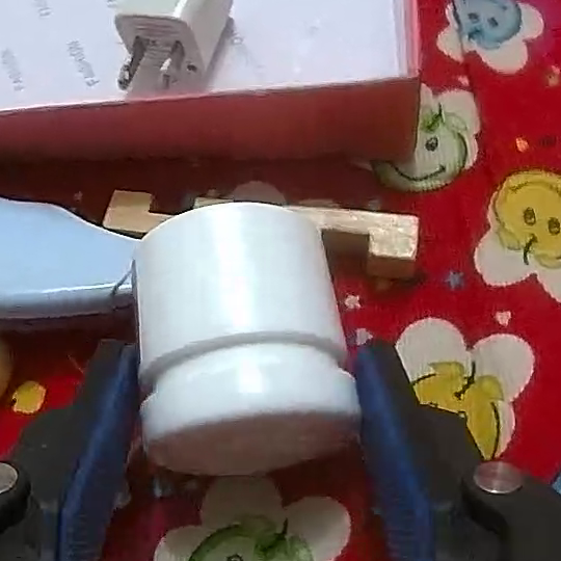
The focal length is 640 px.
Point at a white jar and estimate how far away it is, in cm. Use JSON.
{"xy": [246, 383], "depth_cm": 10.3}
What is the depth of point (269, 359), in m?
0.106
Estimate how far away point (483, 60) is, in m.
0.180
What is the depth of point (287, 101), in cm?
14.5
